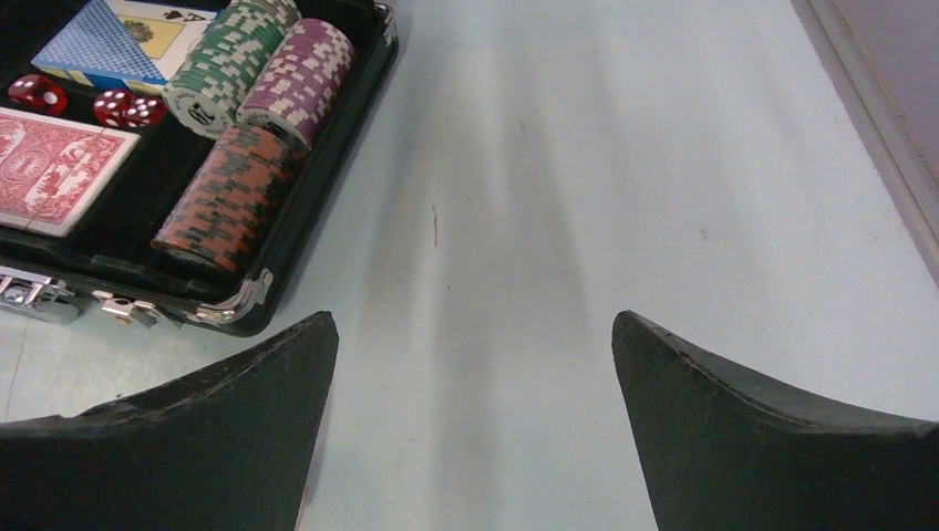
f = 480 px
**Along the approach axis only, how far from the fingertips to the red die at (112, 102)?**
About 15 centimetres.

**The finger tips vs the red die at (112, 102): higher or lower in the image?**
The finger tips are lower in the image.

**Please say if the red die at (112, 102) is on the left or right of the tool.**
That's left.

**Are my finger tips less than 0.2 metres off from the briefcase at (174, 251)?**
yes

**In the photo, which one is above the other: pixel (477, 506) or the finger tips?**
The finger tips appear above pixel (477, 506) in the photo.

